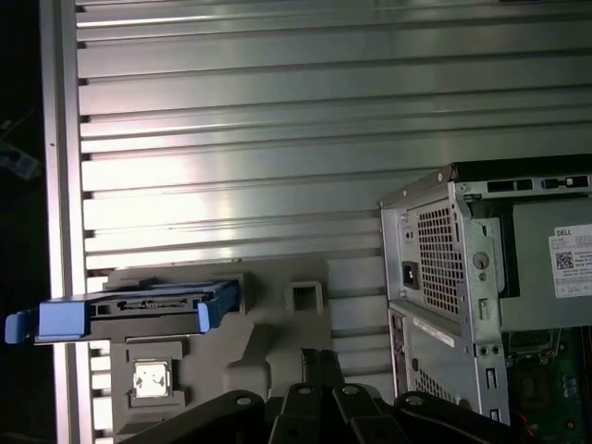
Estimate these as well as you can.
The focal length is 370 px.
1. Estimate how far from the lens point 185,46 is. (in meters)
0.383 meters
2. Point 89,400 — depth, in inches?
14.2 inches
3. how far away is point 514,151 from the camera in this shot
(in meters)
0.386 meters
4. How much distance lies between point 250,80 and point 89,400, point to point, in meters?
0.364 meters
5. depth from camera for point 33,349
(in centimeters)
115.4 centimeters
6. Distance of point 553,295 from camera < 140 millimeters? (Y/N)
N
